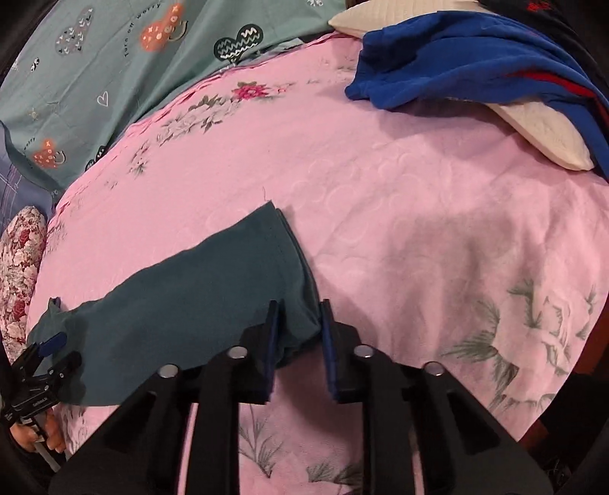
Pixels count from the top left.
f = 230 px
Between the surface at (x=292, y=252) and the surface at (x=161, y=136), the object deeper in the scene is the surface at (x=161, y=136).
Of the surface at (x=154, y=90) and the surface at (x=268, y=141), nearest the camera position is the surface at (x=268, y=141).
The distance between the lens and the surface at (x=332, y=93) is 30 cm.
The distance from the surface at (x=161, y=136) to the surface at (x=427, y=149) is 48 cm.
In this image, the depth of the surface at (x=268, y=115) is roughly 29 cm.
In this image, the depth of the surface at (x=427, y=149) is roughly 18 cm.
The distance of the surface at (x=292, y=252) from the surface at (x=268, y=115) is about 25 cm.
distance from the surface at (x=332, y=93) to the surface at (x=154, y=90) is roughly 52 cm
